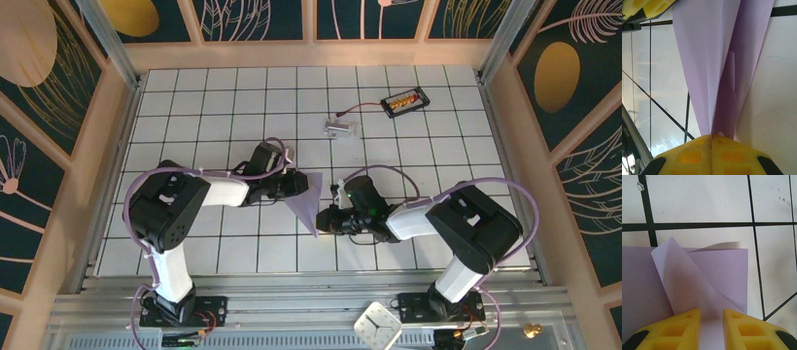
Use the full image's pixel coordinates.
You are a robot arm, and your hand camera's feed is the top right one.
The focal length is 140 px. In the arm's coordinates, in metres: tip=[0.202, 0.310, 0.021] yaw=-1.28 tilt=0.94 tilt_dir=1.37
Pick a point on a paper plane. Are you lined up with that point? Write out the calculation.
Paper plane: at (707, 54)
Spot straight below the gripper: (723, 137)
Offset right in the image ≈ -0.010 m
Offset up in the image ≈ 0.058 m
Image right, in the arm's axes = (cos(yaw), sin(yaw)) = (cos(-1.28), sin(-1.28)) = (0.287, -0.958)
Image up, in the arm's axes = (-sin(yaw), cos(yaw)) = (0.958, 0.287)
Move = offset right × image right + offset up × image up = -0.010 × (0.287, -0.958) + 0.058 × (0.958, 0.287) = (0.053, 0.026) m
Goal = tip + move = (0.202, 0.310) + (0.053, 0.026) = (0.255, 0.336) m
Distance to move = √(0.053² + 0.026²) = 0.059 m
Lined up (within 0.02 m)? 0.059 ≥ 0.02, so no
